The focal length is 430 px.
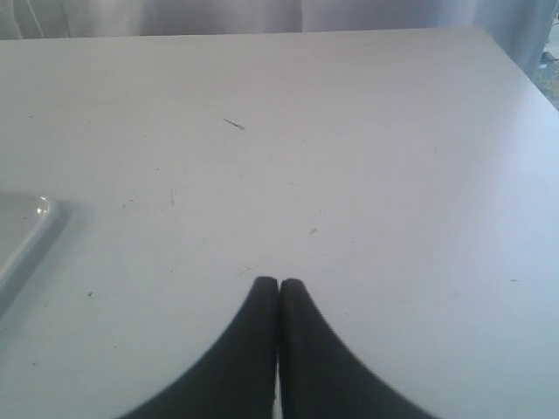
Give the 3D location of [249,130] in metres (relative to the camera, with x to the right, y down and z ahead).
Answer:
(-0.032, -0.065, 0.470)

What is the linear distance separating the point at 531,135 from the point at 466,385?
0.933 ft

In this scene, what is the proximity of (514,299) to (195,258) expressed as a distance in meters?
0.224

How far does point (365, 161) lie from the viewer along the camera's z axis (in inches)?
16.30

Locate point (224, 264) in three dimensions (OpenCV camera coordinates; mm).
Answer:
(-40, 57, 324)

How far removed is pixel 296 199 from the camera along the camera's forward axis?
1.235 feet

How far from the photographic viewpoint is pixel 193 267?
32.4 centimetres

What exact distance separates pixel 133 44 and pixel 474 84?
0.514 m

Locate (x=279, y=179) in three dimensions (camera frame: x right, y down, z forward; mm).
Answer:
(1, -10, 400)

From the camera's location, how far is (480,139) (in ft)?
1.405

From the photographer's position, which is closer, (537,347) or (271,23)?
(537,347)

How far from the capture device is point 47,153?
45.6 cm

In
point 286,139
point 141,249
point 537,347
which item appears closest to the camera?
point 537,347

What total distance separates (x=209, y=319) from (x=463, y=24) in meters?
0.647

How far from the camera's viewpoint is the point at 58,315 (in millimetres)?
298

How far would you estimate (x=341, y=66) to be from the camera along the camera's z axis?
1.905ft

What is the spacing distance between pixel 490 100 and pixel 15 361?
1.641 ft

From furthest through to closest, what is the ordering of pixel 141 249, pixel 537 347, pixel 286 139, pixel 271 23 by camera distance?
pixel 271 23 > pixel 286 139 > pixel 141 249 > pixel 537 347

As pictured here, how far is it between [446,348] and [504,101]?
329 mm

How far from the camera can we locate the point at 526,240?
324mm

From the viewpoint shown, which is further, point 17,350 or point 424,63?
point 424,63

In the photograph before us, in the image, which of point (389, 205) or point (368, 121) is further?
point (368, 121)

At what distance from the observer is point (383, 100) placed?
502 mm
